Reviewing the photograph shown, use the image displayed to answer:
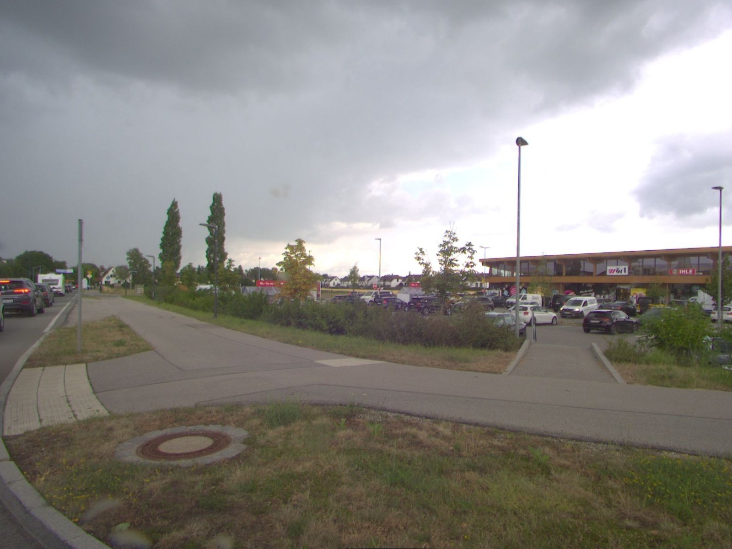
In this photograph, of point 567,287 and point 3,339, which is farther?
point 567,287

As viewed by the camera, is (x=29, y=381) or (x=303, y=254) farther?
(x=303, y=254)

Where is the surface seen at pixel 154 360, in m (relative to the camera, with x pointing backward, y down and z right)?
(-8.53, 1.55, -3.91)

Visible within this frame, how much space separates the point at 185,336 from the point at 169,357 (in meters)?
4.38

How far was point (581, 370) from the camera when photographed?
838 cm

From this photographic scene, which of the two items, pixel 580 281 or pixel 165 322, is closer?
pixel 165 322

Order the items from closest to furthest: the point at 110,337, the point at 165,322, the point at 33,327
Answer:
1. the point at 110,337
2. the point at 33,327
3. the point at 165,322

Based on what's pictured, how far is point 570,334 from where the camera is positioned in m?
26.1

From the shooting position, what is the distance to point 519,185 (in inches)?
695

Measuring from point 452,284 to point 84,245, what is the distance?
11.1 metres

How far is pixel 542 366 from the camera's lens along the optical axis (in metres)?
8.90

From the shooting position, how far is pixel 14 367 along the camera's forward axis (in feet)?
25.9

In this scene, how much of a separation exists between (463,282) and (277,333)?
6778mm

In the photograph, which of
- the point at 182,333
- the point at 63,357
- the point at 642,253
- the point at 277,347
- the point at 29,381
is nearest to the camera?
the point at 29,381

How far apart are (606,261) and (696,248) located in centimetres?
1421

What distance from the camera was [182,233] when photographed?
77581 mm

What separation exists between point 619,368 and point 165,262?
77574 millimetres

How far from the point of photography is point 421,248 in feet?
51.4

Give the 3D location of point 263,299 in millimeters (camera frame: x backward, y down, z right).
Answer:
(-31042, 1675, -6982)

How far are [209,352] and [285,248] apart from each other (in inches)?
703

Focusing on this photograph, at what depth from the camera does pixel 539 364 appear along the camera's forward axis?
356 inches

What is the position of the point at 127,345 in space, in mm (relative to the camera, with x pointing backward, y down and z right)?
(-10503, 1551, -5420)

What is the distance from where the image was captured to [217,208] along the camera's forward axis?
267 ft
